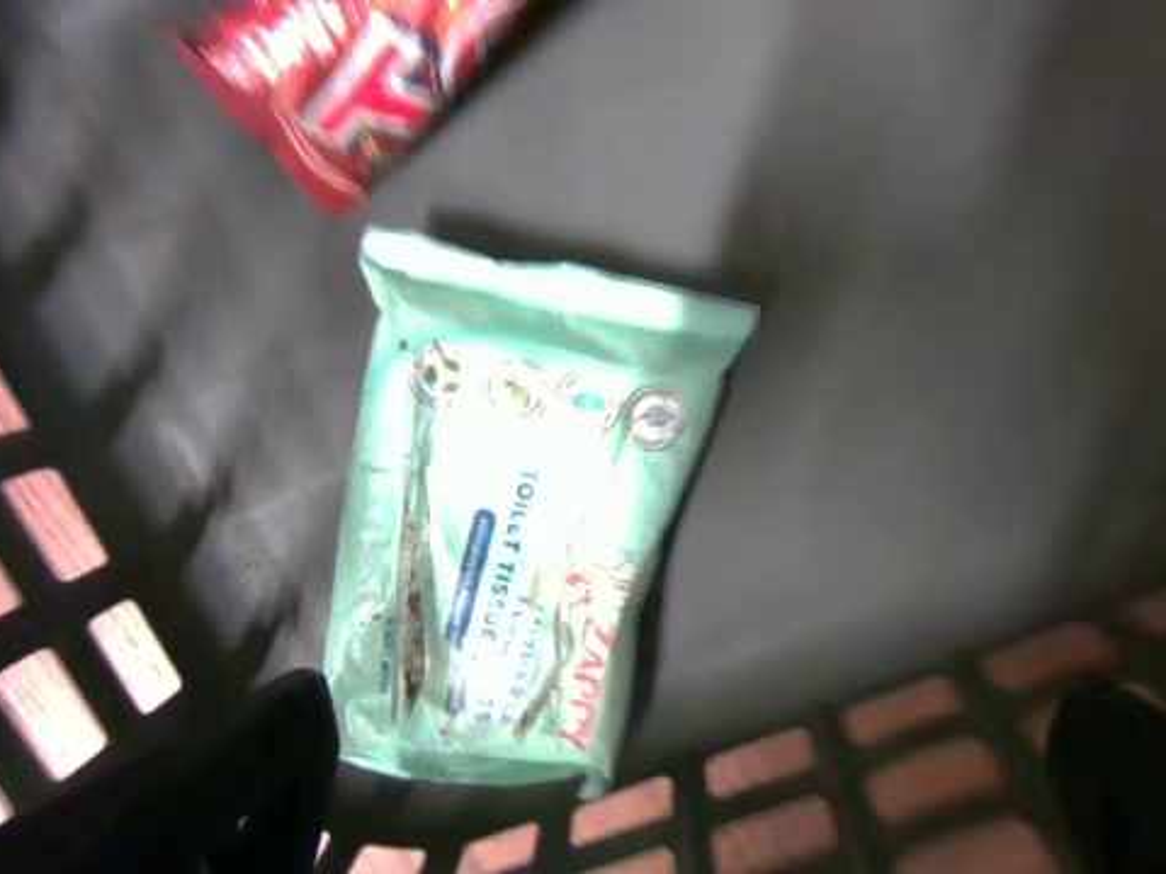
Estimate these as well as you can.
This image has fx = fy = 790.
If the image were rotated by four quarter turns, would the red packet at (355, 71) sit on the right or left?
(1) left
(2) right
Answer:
1
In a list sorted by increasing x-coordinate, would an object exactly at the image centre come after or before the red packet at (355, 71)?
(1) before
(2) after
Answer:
2
